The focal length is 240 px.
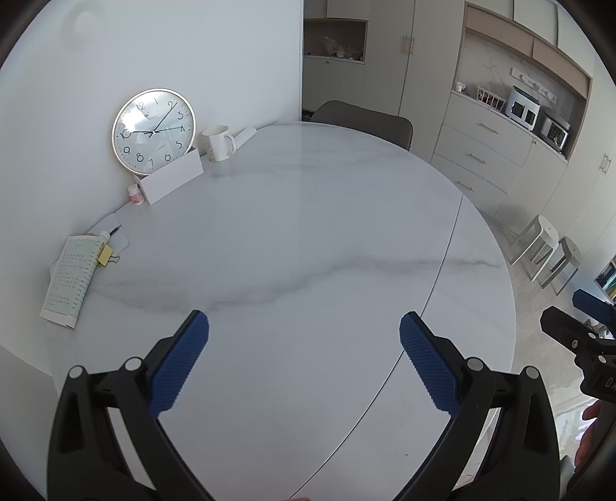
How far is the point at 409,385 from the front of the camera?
0.298 meters

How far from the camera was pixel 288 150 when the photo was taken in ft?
2.419

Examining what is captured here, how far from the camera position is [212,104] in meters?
0.647

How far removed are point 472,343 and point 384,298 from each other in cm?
20.2

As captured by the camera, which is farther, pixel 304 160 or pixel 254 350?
pixel 304 160

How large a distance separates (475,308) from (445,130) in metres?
1.852

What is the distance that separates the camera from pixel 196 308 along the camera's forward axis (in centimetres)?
37.7

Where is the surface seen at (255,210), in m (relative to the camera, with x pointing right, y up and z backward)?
(-0.110, 0.095, -0.541)

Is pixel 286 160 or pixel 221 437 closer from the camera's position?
pixel 221 437

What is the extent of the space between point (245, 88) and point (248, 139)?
207mm

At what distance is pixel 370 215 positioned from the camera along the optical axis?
0.539m

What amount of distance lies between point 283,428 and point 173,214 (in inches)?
20.89

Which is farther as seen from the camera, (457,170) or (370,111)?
(457,170)

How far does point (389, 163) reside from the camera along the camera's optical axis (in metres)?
0.712

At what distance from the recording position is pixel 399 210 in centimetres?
55.7

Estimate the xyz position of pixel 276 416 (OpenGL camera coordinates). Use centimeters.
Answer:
(-3.8, -23.2, -27.3)

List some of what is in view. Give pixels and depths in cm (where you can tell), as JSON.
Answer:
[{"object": "printed paper booklet", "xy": [71, 279]}, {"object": "wall clock", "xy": [153, 131], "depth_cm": 50.8}, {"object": "small pink-labelled bottle", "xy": [135, 195], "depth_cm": 53.6}, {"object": "yellow binder clip", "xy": [104, 256], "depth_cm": 42.1}, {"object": "paper roll", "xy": [244, 136], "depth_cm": 78.1}, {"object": "white box", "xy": [171, 181], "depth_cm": 57.3}]

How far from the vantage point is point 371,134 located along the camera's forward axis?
34.38 inches
